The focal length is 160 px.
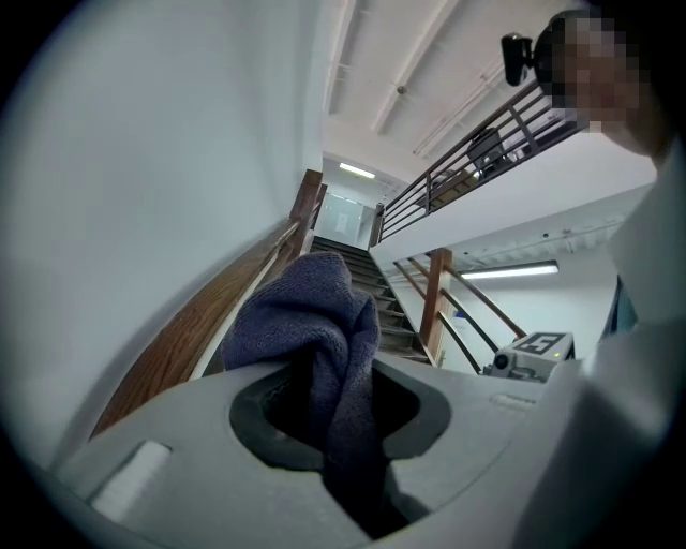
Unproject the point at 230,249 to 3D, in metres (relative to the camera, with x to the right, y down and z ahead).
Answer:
(-0.329, -0.071, 0.419)

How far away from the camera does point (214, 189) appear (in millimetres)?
268

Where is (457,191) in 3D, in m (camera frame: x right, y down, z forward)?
(1.605, -1.155, 1.851)

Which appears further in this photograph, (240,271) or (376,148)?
(376,148)

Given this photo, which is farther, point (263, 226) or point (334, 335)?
point (263, 226)

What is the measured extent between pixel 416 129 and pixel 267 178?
5710 mm

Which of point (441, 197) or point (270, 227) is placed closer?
point (270, 227)

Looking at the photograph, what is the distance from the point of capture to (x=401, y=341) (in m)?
1.46

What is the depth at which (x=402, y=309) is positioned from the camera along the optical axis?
178.9cm

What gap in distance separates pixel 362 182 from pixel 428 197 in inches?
172.33

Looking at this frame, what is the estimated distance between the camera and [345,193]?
580.5cm

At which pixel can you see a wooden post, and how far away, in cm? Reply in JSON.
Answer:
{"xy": [433, 302], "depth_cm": 141.2}

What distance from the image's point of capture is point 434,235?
165.9cm

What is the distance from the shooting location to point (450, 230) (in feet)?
4.66

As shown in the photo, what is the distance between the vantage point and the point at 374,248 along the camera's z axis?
11.036 feet

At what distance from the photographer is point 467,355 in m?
0.95

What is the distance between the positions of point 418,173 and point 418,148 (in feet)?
2.76

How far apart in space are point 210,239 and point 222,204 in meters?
0.09
